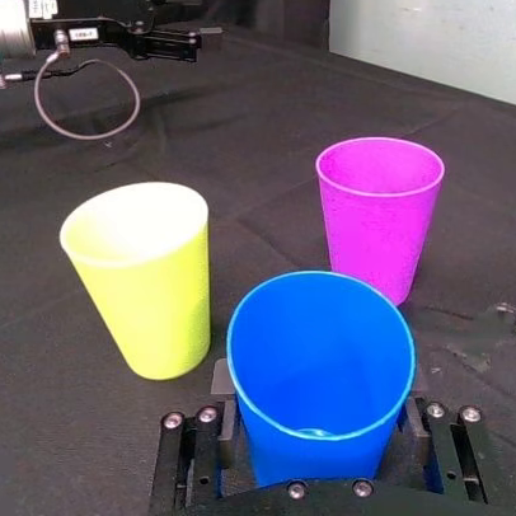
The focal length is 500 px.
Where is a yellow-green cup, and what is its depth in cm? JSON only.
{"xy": [134, 242], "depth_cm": 24.6}
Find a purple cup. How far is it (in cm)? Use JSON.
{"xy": [379, 182], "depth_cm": 29.1}
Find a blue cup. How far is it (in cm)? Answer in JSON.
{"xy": [320, 347], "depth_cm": 18.4}
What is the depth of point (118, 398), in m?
0.240
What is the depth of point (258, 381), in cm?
18.3
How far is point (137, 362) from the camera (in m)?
0.242
